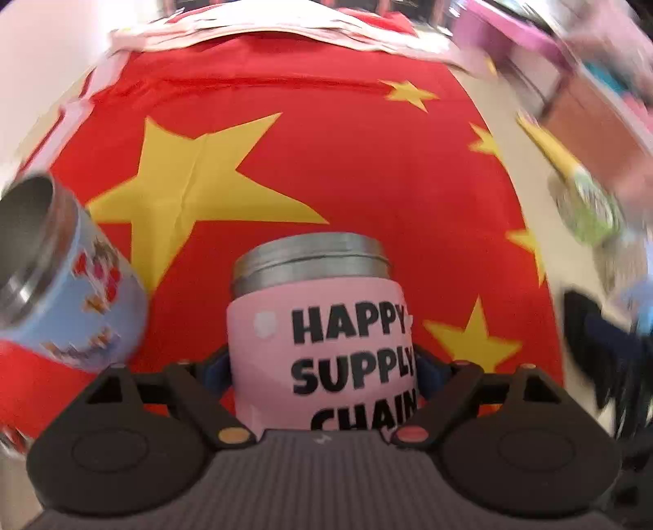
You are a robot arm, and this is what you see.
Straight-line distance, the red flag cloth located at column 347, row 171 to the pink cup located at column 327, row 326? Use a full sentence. A straight line from the red flag cloth located at column 347, row 171 to the pink cup located at column 327, row 326 would be 19.4 centimetres long.
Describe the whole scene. A red flag with yellow stars is spread over a surface, and a pink container with a metal rim and the words "HAPPY SUPPLY CHAIN" stands between the dark jaws of a gripper. A light blue container with a metal rim and a colorful printed design is tilted on the left. Various items, including something with a yellow top and a green body, are blurred along the right side.
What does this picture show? A dark gripper is positioned around a pink container printed with black lettering, with a blue container nearby and a red flag with yellow stars laid out beneath them.
